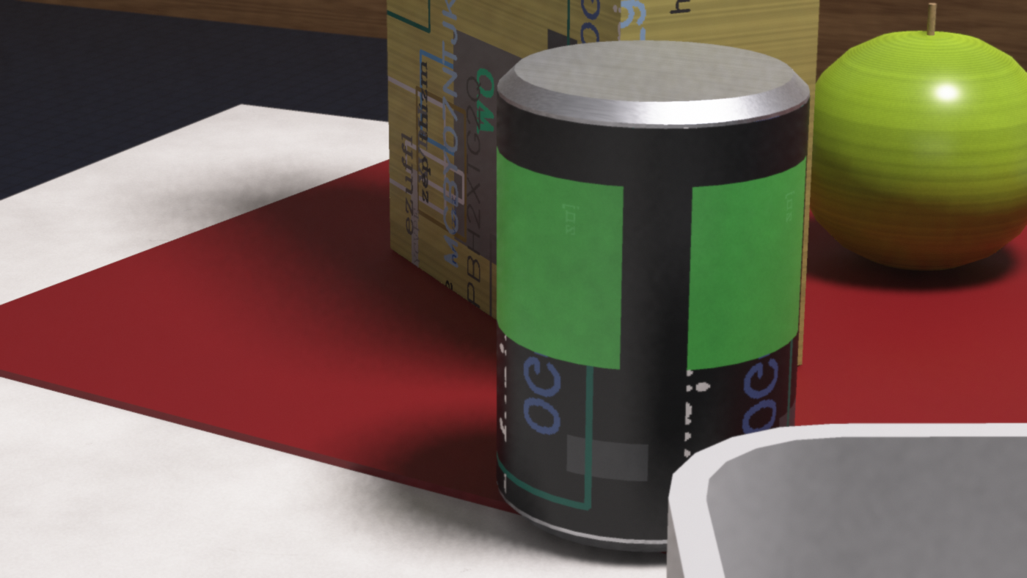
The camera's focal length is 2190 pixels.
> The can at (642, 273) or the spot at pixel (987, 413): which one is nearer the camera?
The can at (642, 273).
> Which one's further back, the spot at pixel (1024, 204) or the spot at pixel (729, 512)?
The spot at pixel (1024, 204).
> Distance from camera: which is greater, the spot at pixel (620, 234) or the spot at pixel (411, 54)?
The spot at pixel (411, 54).
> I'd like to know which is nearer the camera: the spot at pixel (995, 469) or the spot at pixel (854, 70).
The spot at pixel (995, 469).
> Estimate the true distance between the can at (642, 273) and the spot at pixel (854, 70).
Approximately 23.5 cm.
